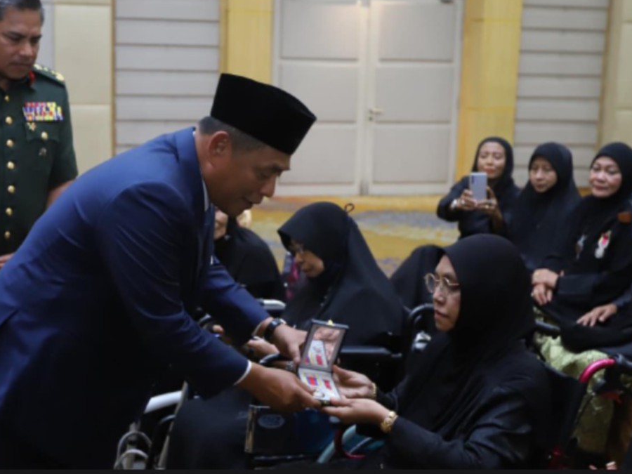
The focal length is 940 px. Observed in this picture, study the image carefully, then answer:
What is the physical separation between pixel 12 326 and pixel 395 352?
172 cm

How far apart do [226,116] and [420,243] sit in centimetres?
628

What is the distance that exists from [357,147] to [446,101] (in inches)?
47.1

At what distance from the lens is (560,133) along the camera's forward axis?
10931 millimetres

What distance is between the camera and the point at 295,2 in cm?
1007

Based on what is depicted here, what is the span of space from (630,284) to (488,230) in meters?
1.13

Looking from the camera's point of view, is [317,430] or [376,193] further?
[376,193]

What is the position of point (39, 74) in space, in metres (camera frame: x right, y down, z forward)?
(-0.92, -0.54, 3.12)

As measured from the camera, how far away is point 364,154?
1063 cm

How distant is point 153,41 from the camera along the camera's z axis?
975cm

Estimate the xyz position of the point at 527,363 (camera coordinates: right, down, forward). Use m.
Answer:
(0.58, 0.35, 2.58)

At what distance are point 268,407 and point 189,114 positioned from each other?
7.57 meters

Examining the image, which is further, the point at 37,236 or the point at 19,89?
the point at 19,89

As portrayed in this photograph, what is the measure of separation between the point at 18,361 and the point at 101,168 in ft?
1.58

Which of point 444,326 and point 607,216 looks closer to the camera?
point 444,326

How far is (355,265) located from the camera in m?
3.75

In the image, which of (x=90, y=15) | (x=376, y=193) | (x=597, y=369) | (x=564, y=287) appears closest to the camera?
(x=597, y=369)

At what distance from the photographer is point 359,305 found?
141 inches

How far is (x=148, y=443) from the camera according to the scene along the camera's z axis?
349 centimetres

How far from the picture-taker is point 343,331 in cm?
262

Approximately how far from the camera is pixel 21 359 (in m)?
2.13

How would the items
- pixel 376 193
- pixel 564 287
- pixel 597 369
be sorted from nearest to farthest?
pixel 597 369 < pixel 564 287 < pixel 376 193

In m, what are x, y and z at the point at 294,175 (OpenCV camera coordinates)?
(-0.24, -0.68, 10.37)
